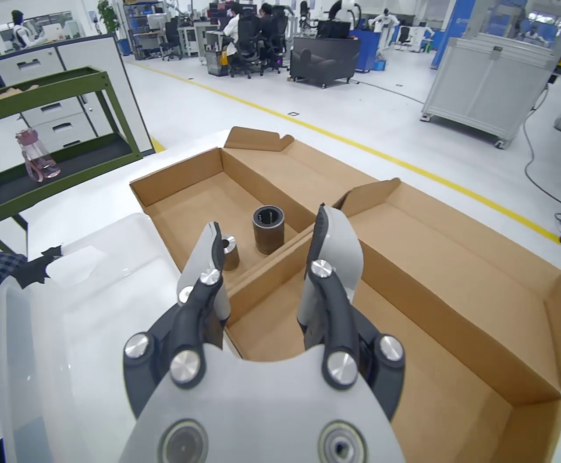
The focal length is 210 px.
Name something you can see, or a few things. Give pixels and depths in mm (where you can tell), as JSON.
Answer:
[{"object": "small metal sleeve", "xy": [229, 252]}, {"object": "dark cylinder", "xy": [268, 229], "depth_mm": 321}, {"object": "green shelf cart", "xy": [87, 159], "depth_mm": 980}]

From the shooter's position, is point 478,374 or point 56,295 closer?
point 478,374

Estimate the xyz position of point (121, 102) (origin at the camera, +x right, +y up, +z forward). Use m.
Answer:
(-1.172, 0.941, 1.582)

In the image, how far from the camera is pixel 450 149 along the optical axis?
194.3 cm

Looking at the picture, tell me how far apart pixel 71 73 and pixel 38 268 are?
3.466 ft

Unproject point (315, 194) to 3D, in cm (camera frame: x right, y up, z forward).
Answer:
(8.3, 5.4, 40.2)

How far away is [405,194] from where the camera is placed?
1.428 feet

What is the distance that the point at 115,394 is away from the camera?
24.1 cm

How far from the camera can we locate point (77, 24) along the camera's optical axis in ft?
13.748

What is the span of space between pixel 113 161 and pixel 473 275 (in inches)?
47.50

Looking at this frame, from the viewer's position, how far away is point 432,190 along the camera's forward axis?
147.3 cm

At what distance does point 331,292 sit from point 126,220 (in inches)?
12.76

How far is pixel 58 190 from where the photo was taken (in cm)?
78.5

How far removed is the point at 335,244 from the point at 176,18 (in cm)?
666.5

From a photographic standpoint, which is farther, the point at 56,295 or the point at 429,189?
the point at 429,189

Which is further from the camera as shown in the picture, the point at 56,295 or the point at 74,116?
the point at 74,116

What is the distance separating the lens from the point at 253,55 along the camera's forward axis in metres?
3.671

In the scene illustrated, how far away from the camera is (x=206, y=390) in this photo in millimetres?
52
